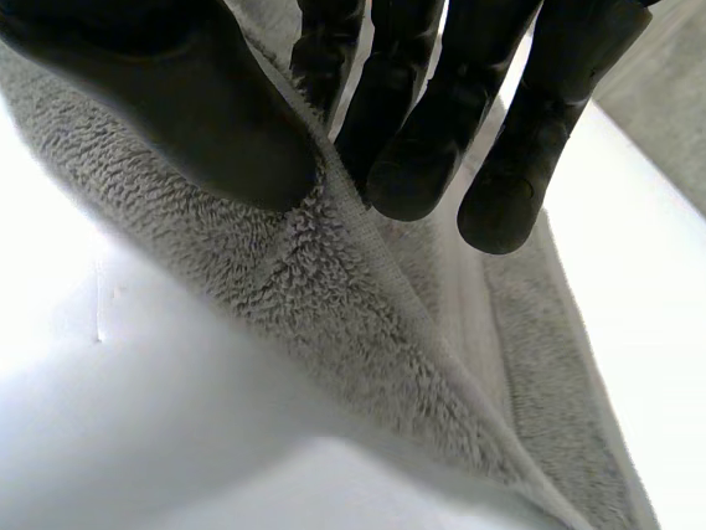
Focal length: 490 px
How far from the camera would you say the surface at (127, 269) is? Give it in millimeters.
~153 millimeters
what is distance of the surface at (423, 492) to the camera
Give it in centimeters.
~16 centimeters
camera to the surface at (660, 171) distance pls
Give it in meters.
~0.57 meters
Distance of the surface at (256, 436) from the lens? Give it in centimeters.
~14 centimeters
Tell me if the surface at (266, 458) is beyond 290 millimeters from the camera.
nope
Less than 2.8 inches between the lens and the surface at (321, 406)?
nope
